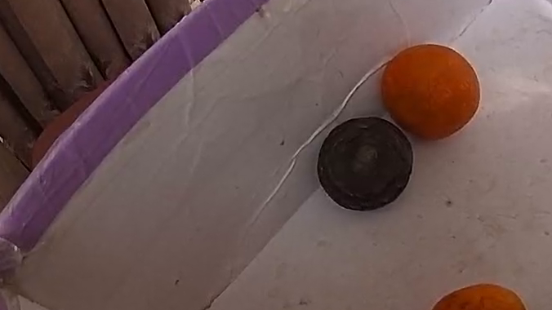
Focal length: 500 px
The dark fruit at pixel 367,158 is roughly 4.0 cm across.
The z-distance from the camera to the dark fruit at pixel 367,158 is 21.1 cm.
